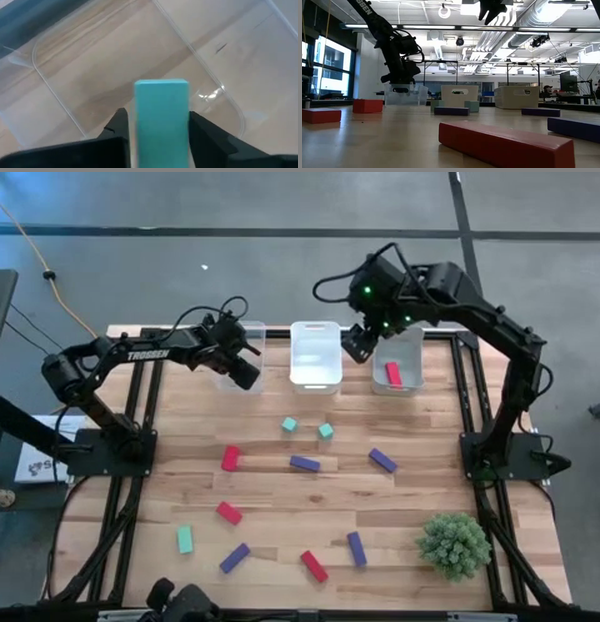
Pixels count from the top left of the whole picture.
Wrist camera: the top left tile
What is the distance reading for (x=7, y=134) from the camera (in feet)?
0.484

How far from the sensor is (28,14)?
0.141 meters

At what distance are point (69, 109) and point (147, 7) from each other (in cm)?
11.3

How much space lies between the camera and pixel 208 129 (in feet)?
0.253

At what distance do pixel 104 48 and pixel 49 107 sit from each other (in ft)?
0.224

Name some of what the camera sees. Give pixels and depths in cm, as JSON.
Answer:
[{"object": "teal block", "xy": [162, 125], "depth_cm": 9.6}]

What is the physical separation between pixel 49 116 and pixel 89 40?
73 mm

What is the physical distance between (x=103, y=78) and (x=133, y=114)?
1.61 inches

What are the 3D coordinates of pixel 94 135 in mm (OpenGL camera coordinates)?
(-46, -43, -147)

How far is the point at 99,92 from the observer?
0.152 metres

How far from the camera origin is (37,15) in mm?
146

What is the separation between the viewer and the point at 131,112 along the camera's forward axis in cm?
14.9

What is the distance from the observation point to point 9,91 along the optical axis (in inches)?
5.96

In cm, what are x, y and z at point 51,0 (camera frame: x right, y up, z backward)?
(-7.8, 6.6, -14.4)

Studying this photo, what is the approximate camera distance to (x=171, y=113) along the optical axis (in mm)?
95
